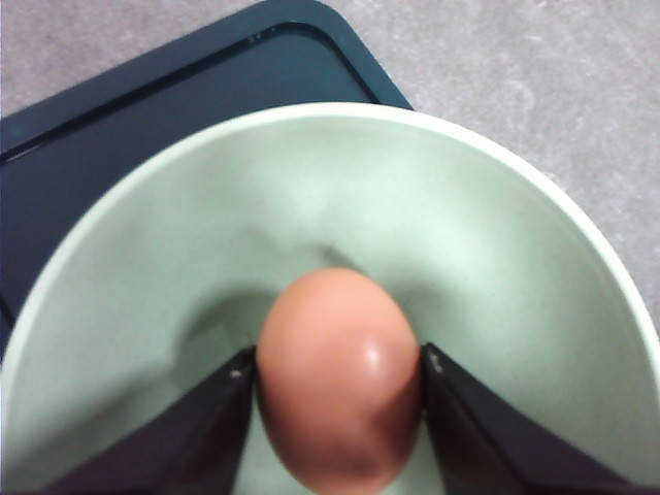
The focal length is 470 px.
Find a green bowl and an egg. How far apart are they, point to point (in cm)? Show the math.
Green bowl: at (163, 283), depth ≈ 11.9 cm
Egg: at (340, 396), depth ≈ 10.5 cm
Gap in the image plane ≈ 5.1 cm
Depth gap = 11.9 − 10.5 = 1.4 cm
Straight-line distance = √(gap in the image plane² + depth gap²) = √(5.1² + 1.4²) = 5.3 cm
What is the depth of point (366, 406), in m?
0.105
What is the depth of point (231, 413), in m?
0.101
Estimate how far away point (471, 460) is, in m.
0.090
